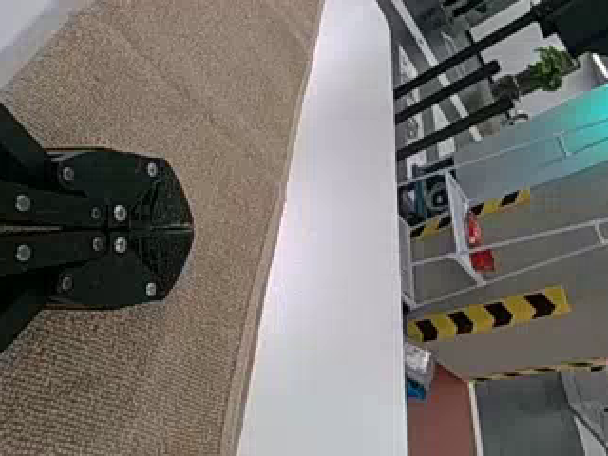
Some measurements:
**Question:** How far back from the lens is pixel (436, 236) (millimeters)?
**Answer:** 2366 millimeters

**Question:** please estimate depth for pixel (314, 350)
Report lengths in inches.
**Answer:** 11.7 inches

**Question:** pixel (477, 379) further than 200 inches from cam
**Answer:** nope

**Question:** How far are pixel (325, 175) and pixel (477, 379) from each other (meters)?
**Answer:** 2.581 meters

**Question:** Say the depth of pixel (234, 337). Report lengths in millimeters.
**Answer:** 241 millimeters

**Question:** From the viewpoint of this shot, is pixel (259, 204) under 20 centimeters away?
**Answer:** nope

